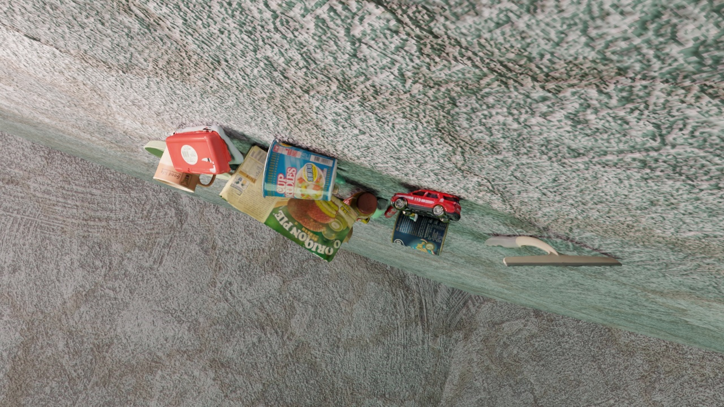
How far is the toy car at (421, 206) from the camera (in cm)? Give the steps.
Edges: (391, 196), (460, 212)
Physical span ≈ 11.9 cm
Span in pixels = √((460 - 391)² + (212 - 196)²) = 71 px
Focal length ≈ 520 px
Distance = focal length · physical span / span in pixels = 520 · 11.9 / 71 = 87.2 cm
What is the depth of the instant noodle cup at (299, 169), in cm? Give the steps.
Edges: (264, 170), (336, 169)
Physical span ≈ 11.8 cm
Span in pixels = √((336 - 264)² + (170 - 169)²) = 72 px
Distance = focal length · physical span / span in pixels = 520 · 11.8 / 72 = 85.2 cm
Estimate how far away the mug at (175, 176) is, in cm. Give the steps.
Edges: (159, 160), (211, 185)
Physical span ≈ 12.0 cm
Span in pixels = √((211 - 159)² + (185 - 160)²) = 58 px
Distance = focal length · physical span / span in pixels = 520 · 12.0 / 58 = 107.6 cm
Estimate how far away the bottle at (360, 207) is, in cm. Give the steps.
Edges: (347, 198), (366, 223)
Physical span ≈ 6.6 cm
Span in pixels = √((366 - 347)² + (223 - 198)²) = 31 px
Distance = focal length · physical span / span in pixels = 520 · 6.6 / 31 = 110.7 cm
